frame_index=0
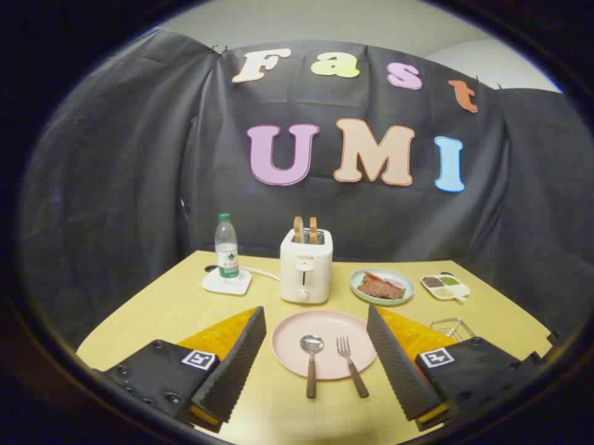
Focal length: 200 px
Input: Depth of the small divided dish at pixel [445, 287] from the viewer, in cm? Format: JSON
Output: {"result_cm": 48.9}
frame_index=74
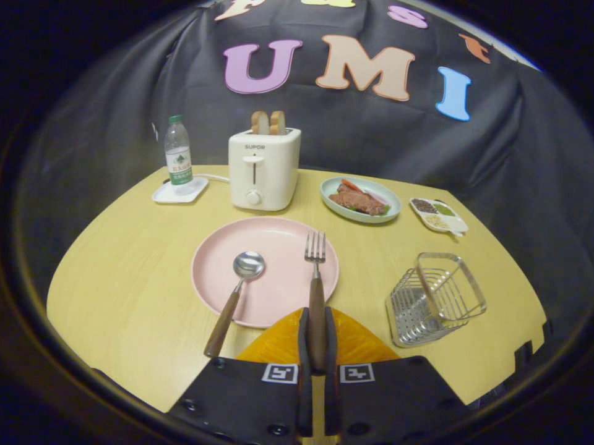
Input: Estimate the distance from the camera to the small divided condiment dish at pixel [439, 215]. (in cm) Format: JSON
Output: {"result_cm": 46.1}
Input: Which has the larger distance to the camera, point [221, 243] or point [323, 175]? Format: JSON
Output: {"result": "point [323, 175]"}
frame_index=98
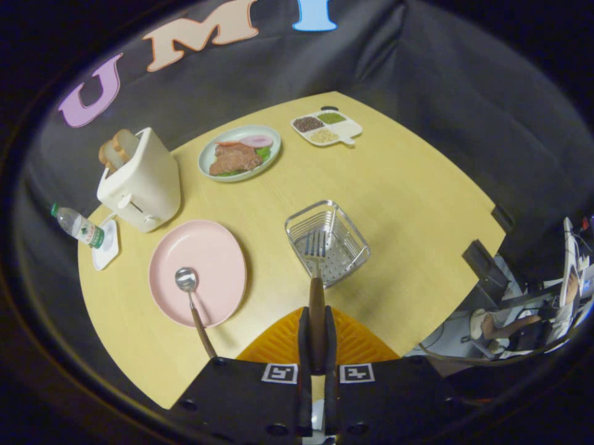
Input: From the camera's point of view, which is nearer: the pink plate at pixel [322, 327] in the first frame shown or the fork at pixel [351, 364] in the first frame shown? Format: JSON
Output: {"result": "fork"}
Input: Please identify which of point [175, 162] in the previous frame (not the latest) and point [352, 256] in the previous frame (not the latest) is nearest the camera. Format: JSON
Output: {"result": "point [352, 256] in the previous frame (not the latest)"}
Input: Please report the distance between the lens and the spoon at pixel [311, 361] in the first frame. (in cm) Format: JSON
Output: {"result_cm": 26.2}
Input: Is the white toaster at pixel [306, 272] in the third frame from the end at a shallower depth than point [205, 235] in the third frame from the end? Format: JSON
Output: {"result": true}
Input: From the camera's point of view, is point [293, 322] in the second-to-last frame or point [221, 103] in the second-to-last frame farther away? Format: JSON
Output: {"result": "point [221, 103] in the second-to-last frame"}
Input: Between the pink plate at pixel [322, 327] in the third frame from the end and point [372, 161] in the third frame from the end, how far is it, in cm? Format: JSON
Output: {"result_cm": 74.4}
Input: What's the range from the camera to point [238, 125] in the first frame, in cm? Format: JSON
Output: {"result_cm": 82.0}
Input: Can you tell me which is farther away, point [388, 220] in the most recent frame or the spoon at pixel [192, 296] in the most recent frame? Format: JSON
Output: {"result": "point [388, 220] in the most recent frame"}
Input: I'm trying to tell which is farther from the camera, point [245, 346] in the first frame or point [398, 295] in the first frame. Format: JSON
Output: {"result": "point [398, 295] in the first frame"}
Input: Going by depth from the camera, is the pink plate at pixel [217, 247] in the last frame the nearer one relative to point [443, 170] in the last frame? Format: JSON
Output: {"result": true}
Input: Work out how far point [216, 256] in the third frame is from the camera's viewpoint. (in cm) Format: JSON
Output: {"result_cm": 33.7}
